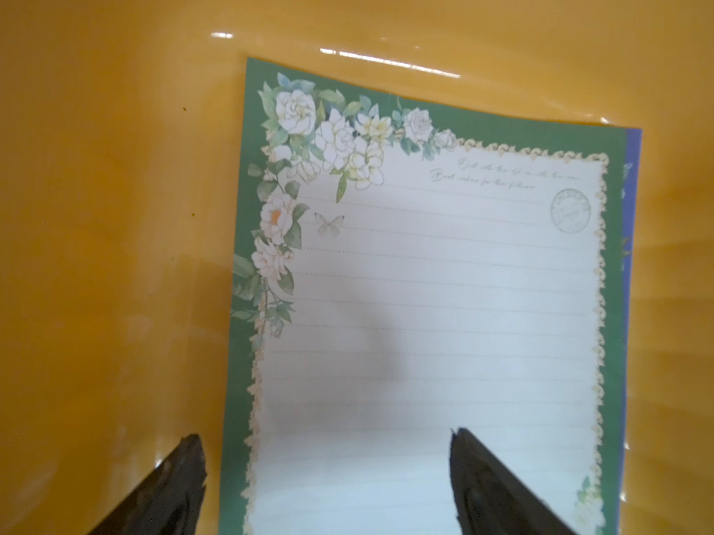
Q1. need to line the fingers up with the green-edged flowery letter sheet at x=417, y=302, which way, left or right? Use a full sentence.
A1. In the photo, the green-edged flowery letter sheet at x=417, y=302 is found to the right of the gripper.

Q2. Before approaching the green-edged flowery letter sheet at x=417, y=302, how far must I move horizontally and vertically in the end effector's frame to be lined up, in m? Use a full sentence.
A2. The alignment correction needed for the green-edged flowery letter sheet at x=417, y=302 in the tool frame is 0.035 meters to the right and 0.026 meters up.

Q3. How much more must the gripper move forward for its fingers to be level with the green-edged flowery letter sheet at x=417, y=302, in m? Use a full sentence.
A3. The along-axis distance from the fingertips to the green-edged flowery letter sheet at x=417, y=302 works out to 0.038 meters.

